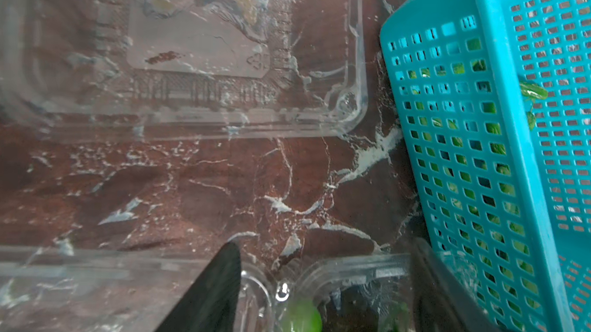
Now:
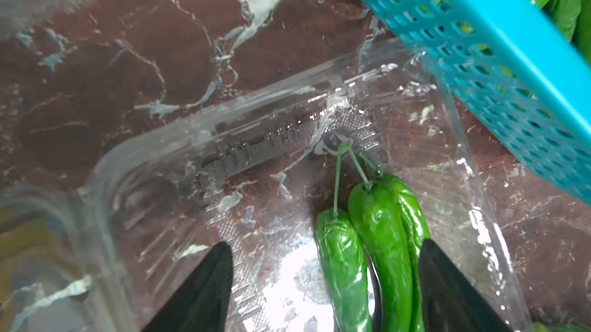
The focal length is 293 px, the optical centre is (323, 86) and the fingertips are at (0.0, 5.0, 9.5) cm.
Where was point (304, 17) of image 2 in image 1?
[383, 182]
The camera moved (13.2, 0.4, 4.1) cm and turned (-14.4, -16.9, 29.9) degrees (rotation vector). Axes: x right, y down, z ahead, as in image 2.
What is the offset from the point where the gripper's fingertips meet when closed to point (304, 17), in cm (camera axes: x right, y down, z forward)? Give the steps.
Same point in image 1: (383, 182)
Lens distortion: small
Without the rotation = (383, 182) rotated by (14.4, 16.9, -29.9) degrees = (500, 46)
Parallax in x = 500 − 304 = 196 px
Pixels from centre = 500 − 323 = 177 px
Depth = (focal length × move right − pixels from centre × move ahead) / parallax = (293 × 13.2 − 177 × 4.1) / 196 = (3867.6 − 725.7) / 196 = 3141.9 / 196 = 16.0 cm
Right of the camera ≈ -1.0 cm
Down from the camera ≈ -3.5 cm
Offset = (right, down, depth) − fingertips = (-1.0, -3.5, 16.0) − (0.0, 5.0, 9.5) = (-1.0, -8.5, 6.5) cm
Would closing now pinch that exact spot? no
